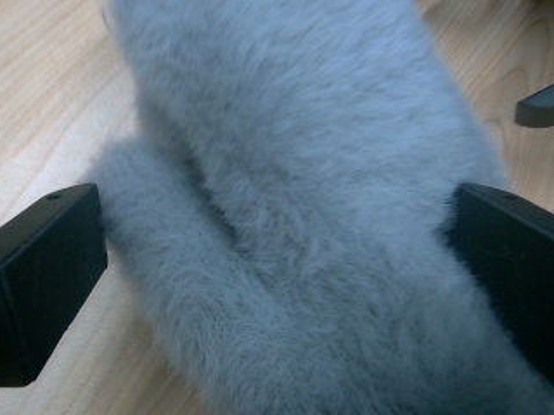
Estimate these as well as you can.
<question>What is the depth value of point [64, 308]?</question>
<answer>72 millimetres</answer>
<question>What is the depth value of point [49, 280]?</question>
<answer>67 millimetres</answer>
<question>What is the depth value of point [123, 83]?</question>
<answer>143 millimetres</answer>
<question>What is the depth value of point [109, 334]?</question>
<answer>112 millimetres</answer>
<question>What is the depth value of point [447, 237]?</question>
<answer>94 millimetres</answer>
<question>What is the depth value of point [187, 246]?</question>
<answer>93 millimetres</answer>
